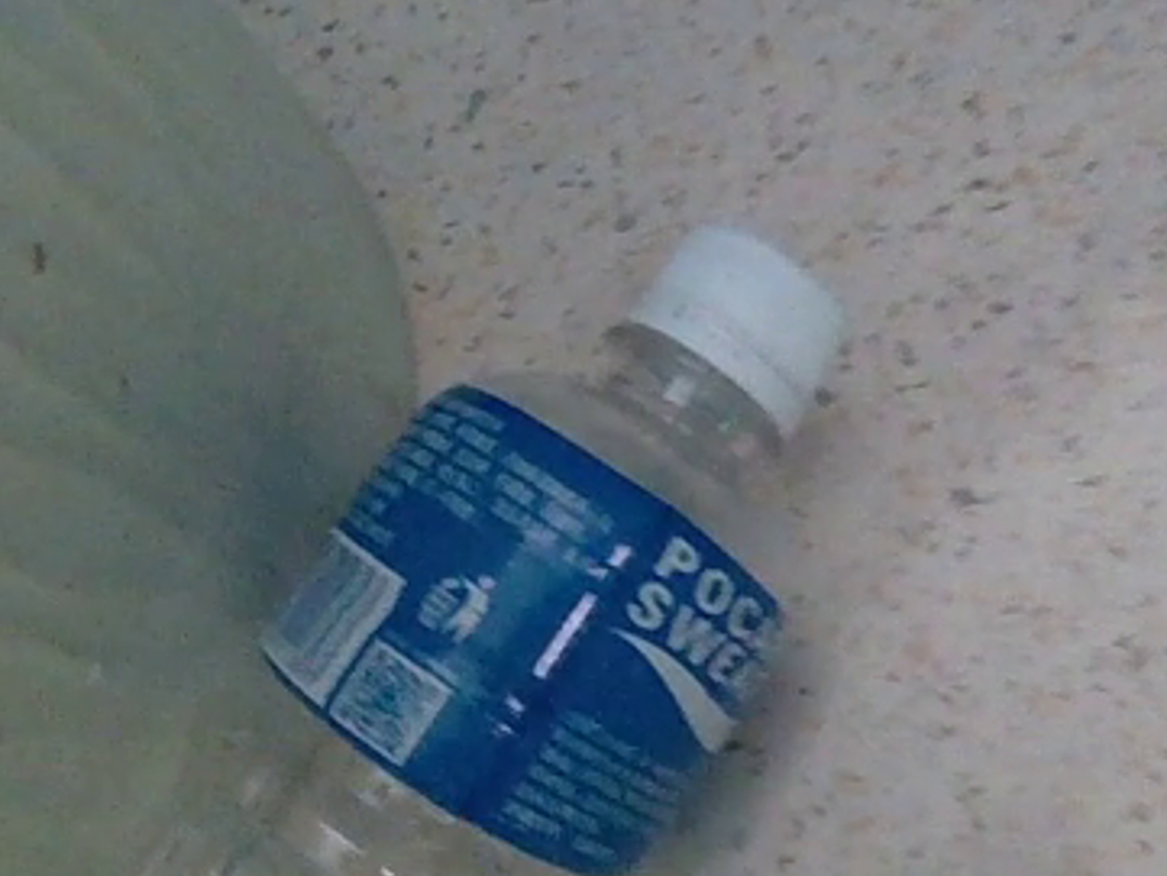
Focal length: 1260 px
1. 4cm wide hole, the white cap pass or not
Answer yes or no.
Yes
2. How much length does the white cap have, in centimetres? Just the number.
2.7
3. Find the distance between the bottle and the camera. (Unit: centimetres) Just the number.
15.5
4. Work out how far the white cap is from the camera's viewpoint. (Unit: centimetres) Just the number.
17.6
